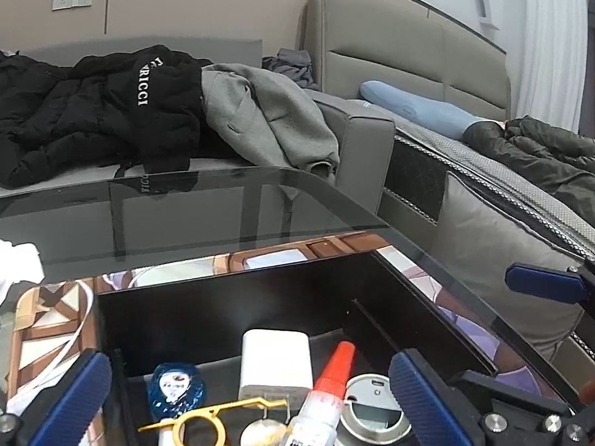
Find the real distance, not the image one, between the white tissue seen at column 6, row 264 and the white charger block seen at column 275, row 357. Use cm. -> A straight line from the white tissue seen at column 6, row 264 to the white charger block seen at column 275, row 357 would be 25.9 cm long.
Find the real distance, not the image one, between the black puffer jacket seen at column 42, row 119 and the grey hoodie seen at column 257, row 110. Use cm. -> A straight line from the black puffer jacket seen at column 42, row 119 to the grey hoodie seen at column 257, row 110 would be 55.9 cm long.
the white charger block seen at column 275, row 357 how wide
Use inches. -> A gripper closing on the white charger block seen at column 275, row 357 needs an opening of about 1.6 in.
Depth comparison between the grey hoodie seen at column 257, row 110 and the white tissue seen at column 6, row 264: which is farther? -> As for the grey hoodie seen at column 257, row 110 and the white tissue seen at column 6, row 264, the farther away is the grey hoodie.
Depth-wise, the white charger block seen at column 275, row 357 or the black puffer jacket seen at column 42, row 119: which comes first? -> Measured from the camera, the closer of the white charger block seen at column 275, row 357 and the black puffer jacket seen at column 42, row 119 is the white charger block.
